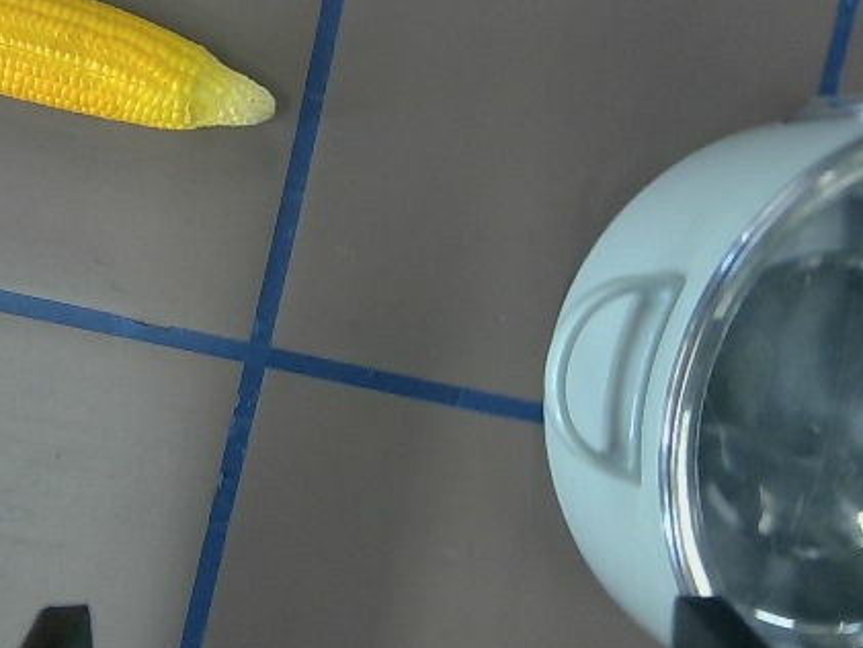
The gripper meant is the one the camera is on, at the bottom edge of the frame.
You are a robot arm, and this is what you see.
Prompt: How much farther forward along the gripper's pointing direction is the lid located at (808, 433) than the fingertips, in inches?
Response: About 10.2 inches.

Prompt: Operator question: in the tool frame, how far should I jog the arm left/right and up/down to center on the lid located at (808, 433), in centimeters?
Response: 21.4 centimeters to the right / 3.8 centimeters down.

